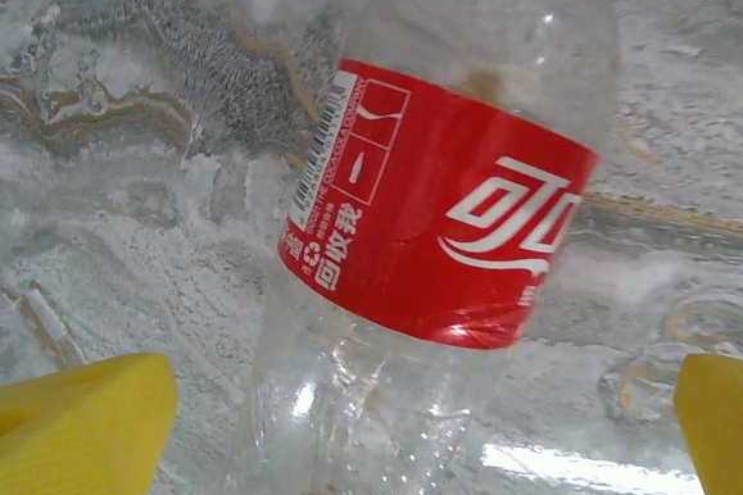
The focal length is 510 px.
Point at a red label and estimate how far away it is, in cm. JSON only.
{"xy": [438, 199], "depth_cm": 9.1}
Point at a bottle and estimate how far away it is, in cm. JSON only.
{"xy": [469, 109], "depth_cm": 8.9}
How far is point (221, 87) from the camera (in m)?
0.157
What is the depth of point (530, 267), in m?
0.100
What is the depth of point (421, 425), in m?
0.160
